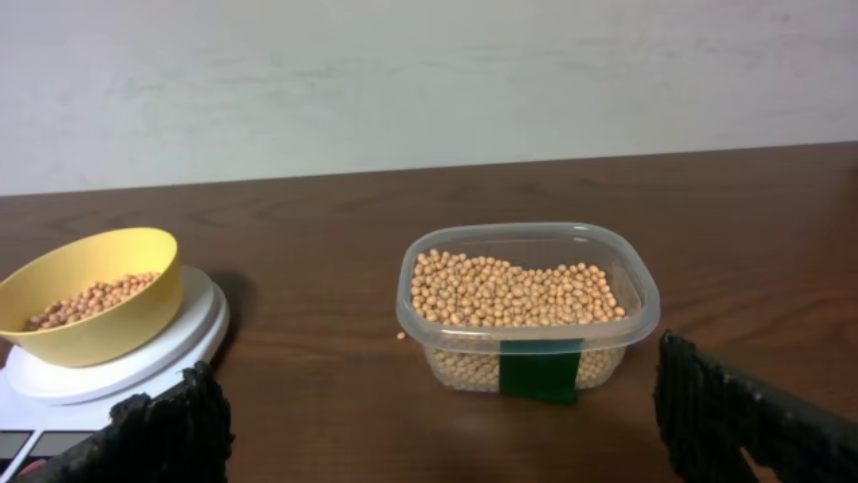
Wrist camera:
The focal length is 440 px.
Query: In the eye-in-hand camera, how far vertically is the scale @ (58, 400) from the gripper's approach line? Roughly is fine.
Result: Viewed through the wrist-mounted camera, the scale @ (58, 400) is displaced vertically from the gripper's boresight by 144 millimetres down.
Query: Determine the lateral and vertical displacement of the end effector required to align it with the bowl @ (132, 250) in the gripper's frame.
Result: In gripper coordinates, pointing the fingers straight at the bowl @ (132, 250) calls for a shift of 243 millimetres left and 85 millimetres down.
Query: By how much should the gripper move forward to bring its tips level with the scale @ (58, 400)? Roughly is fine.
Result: The fingertips would come level with the scale @ (58, 400) after a forward move of 142 millimetres.
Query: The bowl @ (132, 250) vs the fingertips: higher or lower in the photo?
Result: The bowl @ (132, 250) is higher in the photo.
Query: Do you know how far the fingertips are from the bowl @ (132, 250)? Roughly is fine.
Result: From the end effector fingertips to the bowl @ (132, 250) it is 357 millimetres.
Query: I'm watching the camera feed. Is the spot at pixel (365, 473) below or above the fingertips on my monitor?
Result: In the picture, the spot at pixel (365, 473) is below the fingertips.
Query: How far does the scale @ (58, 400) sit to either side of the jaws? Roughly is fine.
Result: For the fingers to line up with the scale @ (58, 400), the hand should shift 244 millimetres left.
